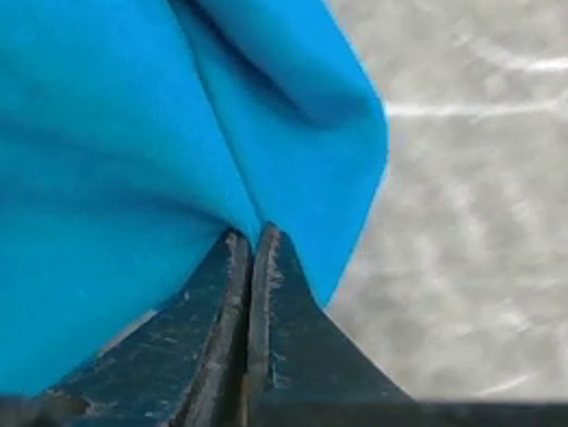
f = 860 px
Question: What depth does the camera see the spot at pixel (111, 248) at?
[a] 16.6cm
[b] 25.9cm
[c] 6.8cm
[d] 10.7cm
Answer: [a]

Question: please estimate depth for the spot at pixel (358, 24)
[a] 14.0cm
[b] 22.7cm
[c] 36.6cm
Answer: [c]

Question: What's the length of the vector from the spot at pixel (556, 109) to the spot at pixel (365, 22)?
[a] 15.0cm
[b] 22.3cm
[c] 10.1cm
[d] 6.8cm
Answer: [c]

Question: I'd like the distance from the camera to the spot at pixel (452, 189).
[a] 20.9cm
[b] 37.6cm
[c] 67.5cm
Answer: [b]

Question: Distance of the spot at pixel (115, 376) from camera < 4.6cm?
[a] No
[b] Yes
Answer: [a]

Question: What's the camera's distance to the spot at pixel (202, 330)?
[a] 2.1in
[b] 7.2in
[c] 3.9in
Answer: [c]

